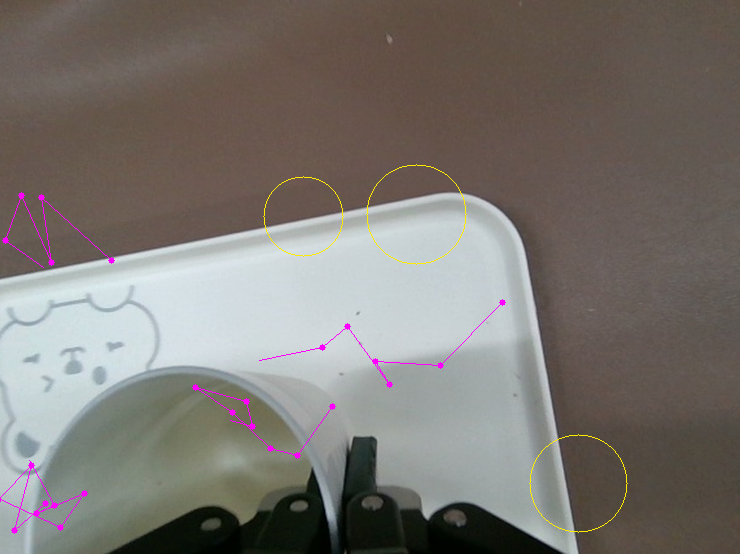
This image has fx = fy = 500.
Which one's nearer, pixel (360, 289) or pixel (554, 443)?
Pixel (554, 443)

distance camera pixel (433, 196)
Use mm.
Roughly 226 mm

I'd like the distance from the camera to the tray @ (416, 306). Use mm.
Roughly 230 mm

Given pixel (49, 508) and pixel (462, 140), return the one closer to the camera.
Pixel (49, 508)

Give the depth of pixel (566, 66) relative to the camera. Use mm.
Roughly 232 mm

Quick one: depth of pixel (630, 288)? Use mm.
Roughly 214 mm

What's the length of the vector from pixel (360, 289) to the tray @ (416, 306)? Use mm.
Roughly 28 mm

